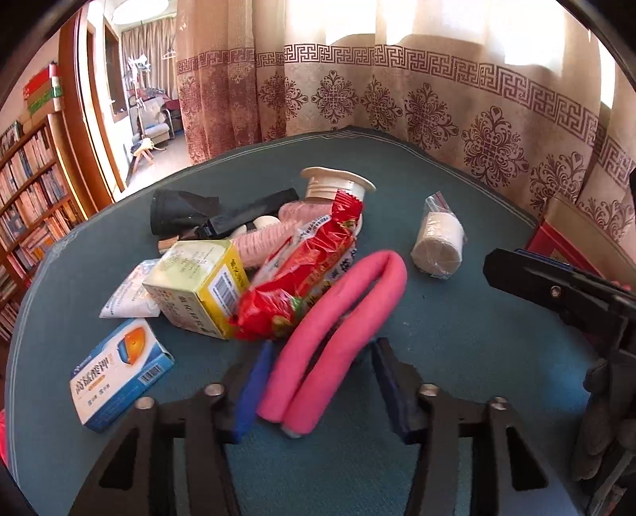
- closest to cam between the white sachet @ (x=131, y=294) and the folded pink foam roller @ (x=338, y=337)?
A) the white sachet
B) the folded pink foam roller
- B)
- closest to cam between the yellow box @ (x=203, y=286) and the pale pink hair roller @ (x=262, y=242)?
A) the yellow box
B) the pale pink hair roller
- A)
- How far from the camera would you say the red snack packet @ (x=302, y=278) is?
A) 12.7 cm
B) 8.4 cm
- A)
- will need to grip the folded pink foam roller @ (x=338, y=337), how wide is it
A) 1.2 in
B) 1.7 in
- A)
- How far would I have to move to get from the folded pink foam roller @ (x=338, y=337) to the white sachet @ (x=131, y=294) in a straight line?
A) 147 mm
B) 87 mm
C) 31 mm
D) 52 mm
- A)
